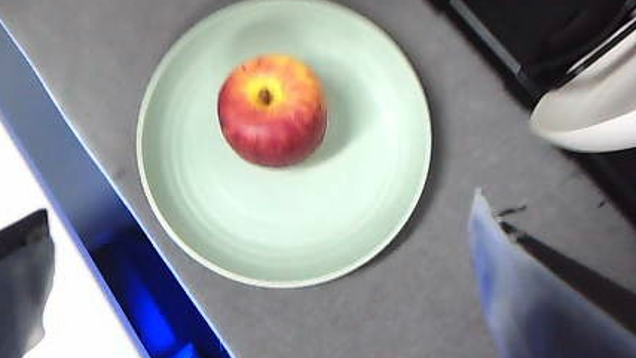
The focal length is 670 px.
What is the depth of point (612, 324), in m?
0.09
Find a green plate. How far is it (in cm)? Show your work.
Location: (296, 226)
Opposite edges: (137, 141), (430, 141)
Apparent size = 430 - 137 = 293 px
True size ≈ 19.9 cm
Distance = focal length × true size / apparent size = 670 × 19.9 / 293 = 45.5 cm
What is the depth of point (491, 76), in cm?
48.3
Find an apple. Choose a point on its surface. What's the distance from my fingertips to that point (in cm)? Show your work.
Where the fingertips would meet: pixel (266, 228), depth ≈ 13.4 cm
Apple: pixel (274, 115), depth ≈ 41.0 cm
Ahead = object depth - fingertip depth = 41.0 - 13.4 = 27.6 cm
Right of the fingertips ≈ 0.4 cm
Down from the fingertips ≈ -1.6 cm
Distance = √(ahead² + right² + down²) = √(27.6² + 0.4² + (-1.6)²) = 27.6 cm
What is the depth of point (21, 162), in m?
0.49
